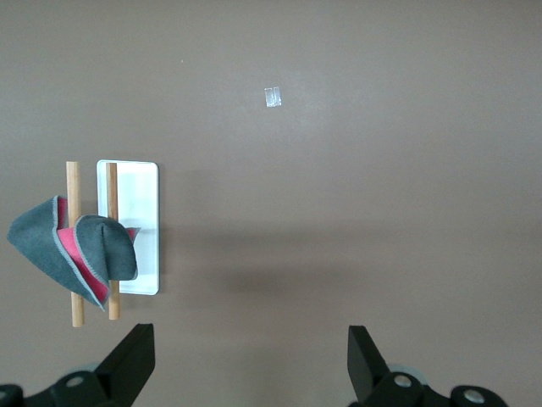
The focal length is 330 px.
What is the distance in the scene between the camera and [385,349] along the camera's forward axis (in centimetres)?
59.5

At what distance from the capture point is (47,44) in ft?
1.793

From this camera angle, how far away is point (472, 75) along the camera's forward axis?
51.9 cm

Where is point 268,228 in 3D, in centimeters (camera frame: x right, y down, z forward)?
(-1.0, 3.7, 57.3)

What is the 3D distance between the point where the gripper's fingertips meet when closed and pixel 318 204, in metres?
0.413

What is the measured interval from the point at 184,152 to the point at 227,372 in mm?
417

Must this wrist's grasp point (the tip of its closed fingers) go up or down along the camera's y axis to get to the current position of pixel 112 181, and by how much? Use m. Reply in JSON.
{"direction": "up", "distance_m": 0.099}

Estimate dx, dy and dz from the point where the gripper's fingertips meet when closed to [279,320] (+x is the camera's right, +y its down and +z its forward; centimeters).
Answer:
(2.0, 14.5, 43.3)

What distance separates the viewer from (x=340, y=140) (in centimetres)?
54.5

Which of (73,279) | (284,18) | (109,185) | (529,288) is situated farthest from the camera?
(529,288)

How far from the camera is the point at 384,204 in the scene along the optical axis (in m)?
0.556

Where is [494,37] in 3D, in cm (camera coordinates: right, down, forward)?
(34.6, -26.5, 50.9)

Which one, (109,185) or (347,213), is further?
(347,213)

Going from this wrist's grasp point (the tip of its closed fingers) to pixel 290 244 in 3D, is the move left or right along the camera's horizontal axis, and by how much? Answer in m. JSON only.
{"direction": "right", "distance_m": 0.039}

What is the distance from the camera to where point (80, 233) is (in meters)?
0.434

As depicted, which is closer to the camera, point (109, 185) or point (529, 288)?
point (109, 185)

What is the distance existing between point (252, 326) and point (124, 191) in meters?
0.334

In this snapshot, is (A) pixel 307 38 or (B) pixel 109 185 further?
(A) pixel 307 38

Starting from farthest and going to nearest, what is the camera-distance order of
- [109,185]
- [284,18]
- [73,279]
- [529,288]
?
1. [529,288]
2. [284,18]
3. [109,185]
4. [73,279]

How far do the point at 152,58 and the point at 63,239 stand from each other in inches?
12.49

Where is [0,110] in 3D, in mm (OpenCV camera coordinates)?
(-476, -168, 567)

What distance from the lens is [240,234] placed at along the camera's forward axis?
1.895 feet

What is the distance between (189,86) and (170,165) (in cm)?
13.6

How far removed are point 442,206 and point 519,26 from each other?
0.975ft

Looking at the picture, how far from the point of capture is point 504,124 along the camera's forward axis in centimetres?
52.7

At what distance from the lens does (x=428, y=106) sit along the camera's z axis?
0.529 metres

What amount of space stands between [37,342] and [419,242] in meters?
0.741
